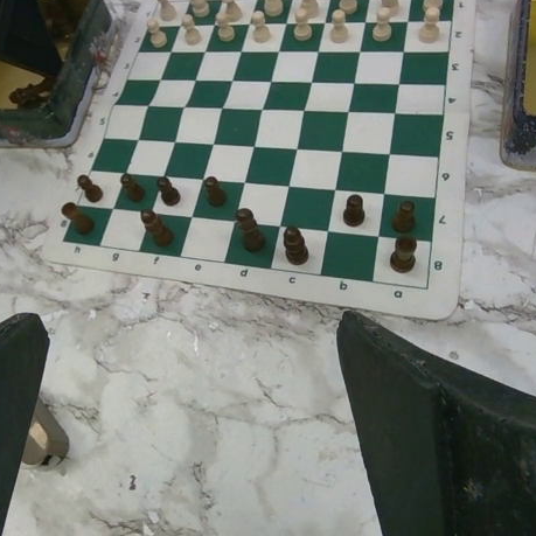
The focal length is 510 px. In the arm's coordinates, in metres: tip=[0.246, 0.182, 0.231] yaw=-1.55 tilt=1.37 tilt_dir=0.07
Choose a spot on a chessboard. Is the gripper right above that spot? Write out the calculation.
Chessboard: pixel (268, 155)
Going straight down, the gripper lands at: (277, 439)
Gap right in the image ≈ 0.010 m
Gap up in the image ≈ 0.227 m
Image right, in the arm's axes = (cos(yaw), sin(yaw)) = (cos(-1.55), sin(-1.55)) = (0.021, -1.000)
Image up, in the arm's axes = (-sin(yaw), cos(yaw)) = (1.000, 0.021)
Move = gap right · image right + gap up · image up = 0.010 · (0.021, -1.000) + 0.227 · (1.000, 0.021) = (0.227, -0.005) m
Goal = tip + move = (0.246, 0.182) + (0.227, -0.005) = (0.473, 0.177) m
Distance to move = √(0.227² + (-0.005)²) = 0.227 m
Lined up (within 0.02 m)? 0.227 ≥ 0.02, so no
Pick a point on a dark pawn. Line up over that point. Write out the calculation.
Dark pawn: pixel (158, 229)
Going straight down, the gripper lands at: (277, 439)
Gap right in the image ≈ -0.080 m
Gap up in the image ≈ 0.160 m
Image right, in the arm's axes = (cos(yaw), sin(yaw)) = (cos(-1.55), sin(-1.55)) = (0.021, -1.000)
Image up, in the arm's axes = (-sin(yaw), cos(yaw)) = (1.000, 0.021)
Move = gap right · image right + gap up · image up = -0.080 · (0.021, -1.000) + 0.160 · (1.000, 0.021) = (0.158, 0.083) m
Goal = tip + move = (0.246, 0.182) + (0.158, 0.083) = (0.404, 0.265) m
Distance to move = √(0.158² + 0.083²) = 0.178 m
Lined up before moving (within 0.02 m)? 0.178 ≥ 0.02, so no
